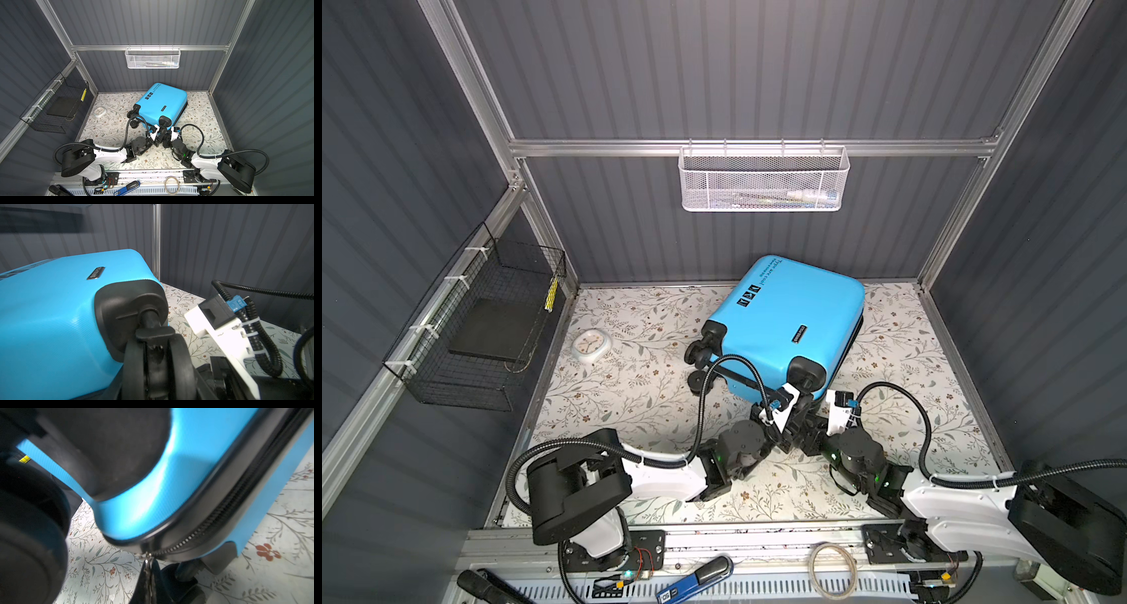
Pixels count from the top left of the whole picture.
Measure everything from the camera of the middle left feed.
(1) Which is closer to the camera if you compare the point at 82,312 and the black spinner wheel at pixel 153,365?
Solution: the black spinner wheel at pixel 153,365
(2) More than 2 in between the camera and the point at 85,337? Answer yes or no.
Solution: yes
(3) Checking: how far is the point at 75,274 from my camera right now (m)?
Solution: ~0.142 m
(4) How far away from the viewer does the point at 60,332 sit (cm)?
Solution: ~8.3 cm
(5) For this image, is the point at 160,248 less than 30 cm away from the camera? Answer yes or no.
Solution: no
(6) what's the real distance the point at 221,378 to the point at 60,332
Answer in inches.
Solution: ~6.1 in
